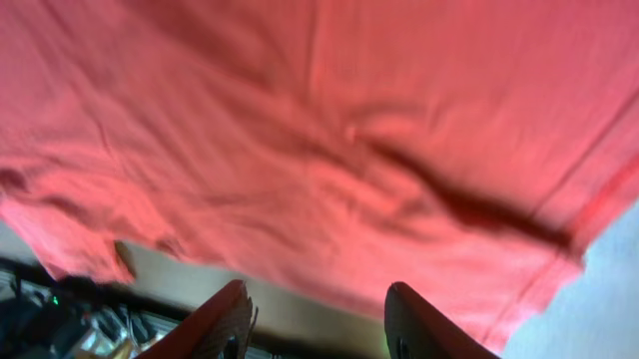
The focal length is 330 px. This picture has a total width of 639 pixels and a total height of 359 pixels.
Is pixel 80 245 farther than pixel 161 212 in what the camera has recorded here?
Yes

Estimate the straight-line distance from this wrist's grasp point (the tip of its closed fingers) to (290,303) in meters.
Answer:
0.286

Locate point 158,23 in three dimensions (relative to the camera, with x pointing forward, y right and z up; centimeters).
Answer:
(19.6, -9.7, 9.5)

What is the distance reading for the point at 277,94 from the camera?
0.203 meters

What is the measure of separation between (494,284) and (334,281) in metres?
0.135

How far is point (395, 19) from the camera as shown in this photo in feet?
0.518

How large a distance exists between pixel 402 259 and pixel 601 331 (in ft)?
0.523

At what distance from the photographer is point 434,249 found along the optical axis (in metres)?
0.240

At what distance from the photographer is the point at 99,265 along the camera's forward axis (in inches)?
17.27

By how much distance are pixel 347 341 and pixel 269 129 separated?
278 mm

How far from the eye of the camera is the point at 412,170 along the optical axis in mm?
205

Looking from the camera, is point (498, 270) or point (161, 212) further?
point (161, 212)

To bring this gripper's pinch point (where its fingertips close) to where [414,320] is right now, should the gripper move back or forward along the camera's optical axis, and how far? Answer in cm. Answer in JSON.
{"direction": "back", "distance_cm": 2.5}

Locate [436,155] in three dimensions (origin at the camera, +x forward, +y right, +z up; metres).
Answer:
(0.195, 0.072, 0.014)

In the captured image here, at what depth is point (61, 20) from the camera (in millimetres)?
217

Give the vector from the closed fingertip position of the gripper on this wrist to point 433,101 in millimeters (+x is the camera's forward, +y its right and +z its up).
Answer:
(82, 64, 77)

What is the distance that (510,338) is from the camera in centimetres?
28.4

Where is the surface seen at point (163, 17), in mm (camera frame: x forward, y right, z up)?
(193, -92, 97)

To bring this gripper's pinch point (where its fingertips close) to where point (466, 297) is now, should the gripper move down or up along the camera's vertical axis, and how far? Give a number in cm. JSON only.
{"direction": "down", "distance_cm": 6.3}

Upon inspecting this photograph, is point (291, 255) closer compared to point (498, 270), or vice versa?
point (498, 270)

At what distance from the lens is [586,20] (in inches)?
5.38

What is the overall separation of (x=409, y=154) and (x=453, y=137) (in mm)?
27

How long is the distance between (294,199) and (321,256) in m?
0.067

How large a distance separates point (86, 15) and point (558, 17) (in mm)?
266

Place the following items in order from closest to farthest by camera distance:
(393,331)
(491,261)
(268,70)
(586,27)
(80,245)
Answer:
(393,331)
(586,27)
(268,70)
(491,261)
(80,245)

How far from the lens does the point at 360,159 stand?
0.211m

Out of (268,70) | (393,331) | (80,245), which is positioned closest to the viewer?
(393,331)
